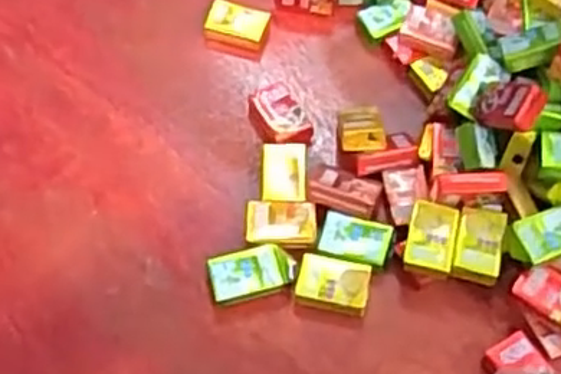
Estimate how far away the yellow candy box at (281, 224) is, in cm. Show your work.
Opposite edges: (244, 224), (317, 226)
Physical size: about 2.7 cm
Size in the image = sqrt((317 - 244)^2 + (226 - 224)^2) = 73 px
Focal length: about 840 px
Depth = focal length * physical size / size in the image = 840 * 2.7 / 73 = 31.1 cm
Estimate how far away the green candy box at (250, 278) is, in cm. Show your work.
Opposite edges: (208, 284), (296, 262)
Physical size: about 3.2 cm
Size in the image = sqrt((296 - 208)^2 + (284 - 262)^2) = 91 px
Depth = focal length * physical size / size in the image = 840 * 3.2 / 91 = 29.5 cm
